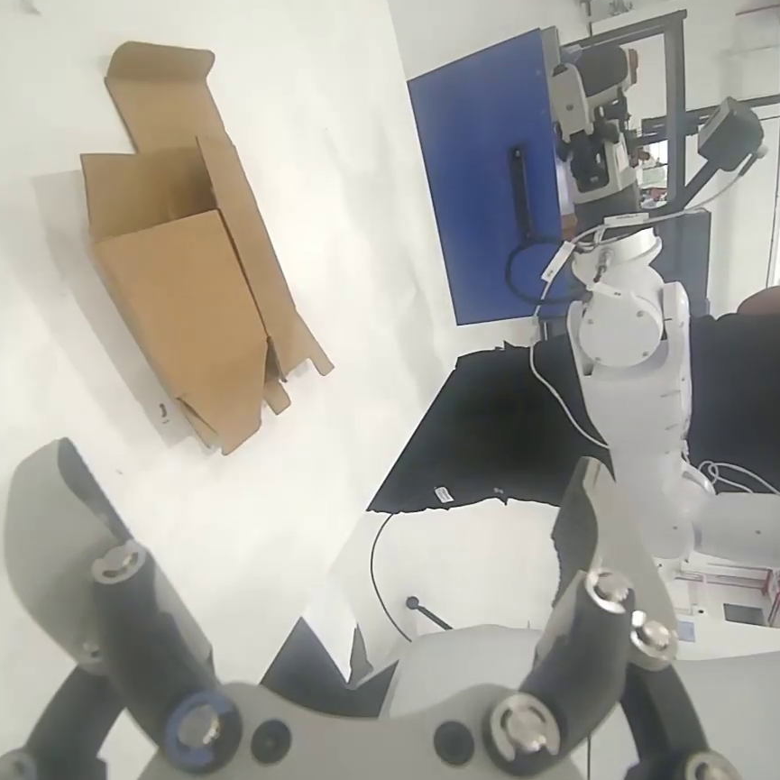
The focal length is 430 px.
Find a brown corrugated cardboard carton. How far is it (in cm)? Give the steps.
Location: (180, 243)
Opposite edges: (114, 52), (257, 427)
Size in the image = √((257 − 114)² + (427 − 52)²) = 401 px
Real size ≈ 21.8 cm
Distance = focal length × real size ÷ size in the image = 430 × 21.8 ÷ 401 = 23.4 cm
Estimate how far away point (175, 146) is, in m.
0.252
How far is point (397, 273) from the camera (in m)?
0.509
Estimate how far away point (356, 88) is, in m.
0.430
